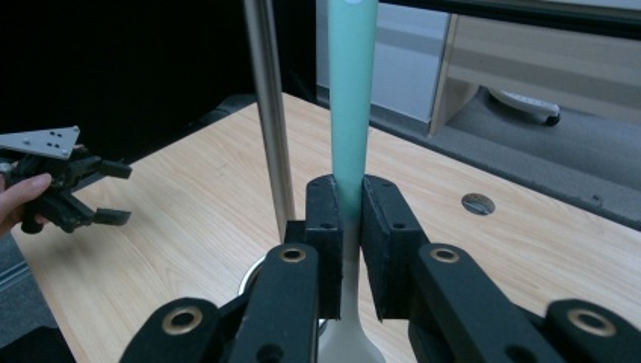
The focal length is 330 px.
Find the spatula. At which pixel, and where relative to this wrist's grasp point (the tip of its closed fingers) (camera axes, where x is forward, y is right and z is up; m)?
(351,91), offset (-0.032, -0.001, 0.028)

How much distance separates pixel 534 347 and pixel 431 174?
55.3 centimetres

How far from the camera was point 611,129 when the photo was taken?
1.734 metres

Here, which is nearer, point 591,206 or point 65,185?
point 65,185

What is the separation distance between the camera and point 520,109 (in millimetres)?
1814

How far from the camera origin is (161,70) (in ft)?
4.454

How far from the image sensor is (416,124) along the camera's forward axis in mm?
1765

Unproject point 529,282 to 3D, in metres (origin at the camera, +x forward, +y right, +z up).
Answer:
(0.408, 0.263, -0.126)

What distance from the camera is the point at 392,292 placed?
8.0cm

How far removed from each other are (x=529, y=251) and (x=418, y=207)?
15.9cm

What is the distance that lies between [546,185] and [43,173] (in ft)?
5.499

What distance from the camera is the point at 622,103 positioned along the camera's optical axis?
1.197 metres

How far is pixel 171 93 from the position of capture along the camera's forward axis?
144.1 centimetres

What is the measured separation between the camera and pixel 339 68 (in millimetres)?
78

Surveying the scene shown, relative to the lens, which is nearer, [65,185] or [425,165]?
[65,185]

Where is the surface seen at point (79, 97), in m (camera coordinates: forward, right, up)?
(1.141, -0.842, 0.293)

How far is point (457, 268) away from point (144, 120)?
152.7 centimetres
